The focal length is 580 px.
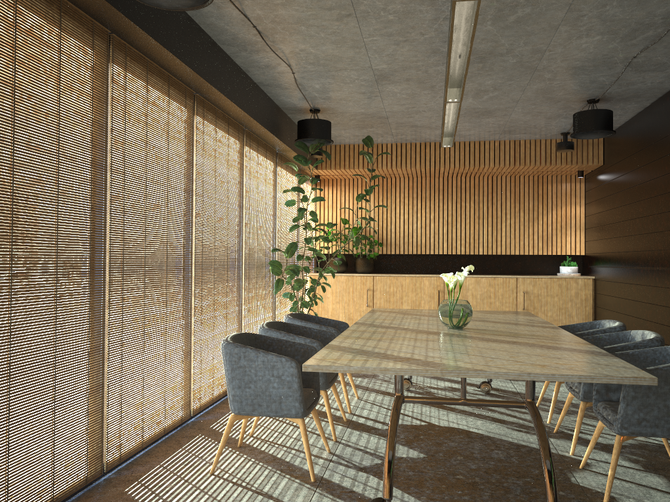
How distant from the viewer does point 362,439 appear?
4876 mm

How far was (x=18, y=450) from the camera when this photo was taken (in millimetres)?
3140

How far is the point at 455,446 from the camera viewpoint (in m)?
4.72

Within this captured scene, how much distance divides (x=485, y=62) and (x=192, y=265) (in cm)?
350

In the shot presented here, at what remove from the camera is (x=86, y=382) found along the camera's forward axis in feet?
12.3

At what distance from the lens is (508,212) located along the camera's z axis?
10.5m

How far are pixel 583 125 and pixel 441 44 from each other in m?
2.62

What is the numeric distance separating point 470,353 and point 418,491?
3.25ft

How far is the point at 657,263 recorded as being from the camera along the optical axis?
275 inches

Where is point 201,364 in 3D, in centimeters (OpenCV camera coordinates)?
(-129, 110, 561)

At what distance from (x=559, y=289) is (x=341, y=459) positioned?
21.8ft

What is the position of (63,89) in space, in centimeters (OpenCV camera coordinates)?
(-164, -98, 350)

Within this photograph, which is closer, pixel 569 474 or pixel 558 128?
pixel 569 474

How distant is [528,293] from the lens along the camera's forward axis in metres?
9.88

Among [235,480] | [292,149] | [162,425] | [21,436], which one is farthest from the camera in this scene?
[292,149]

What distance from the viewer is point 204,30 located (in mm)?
5034

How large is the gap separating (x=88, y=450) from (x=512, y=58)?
4.99 meters

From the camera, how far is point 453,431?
202 inches

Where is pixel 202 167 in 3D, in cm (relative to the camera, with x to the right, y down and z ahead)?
(-129, -81, 563)

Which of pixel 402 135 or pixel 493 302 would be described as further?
pixel 493 302

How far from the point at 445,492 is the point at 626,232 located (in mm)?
5799

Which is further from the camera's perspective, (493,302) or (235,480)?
(493,302)

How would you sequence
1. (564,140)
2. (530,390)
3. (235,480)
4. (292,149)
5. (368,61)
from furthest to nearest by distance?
1. (564,140)
2. (292,149)
3. (368,61)
4. (235,480)
5. (530,390)
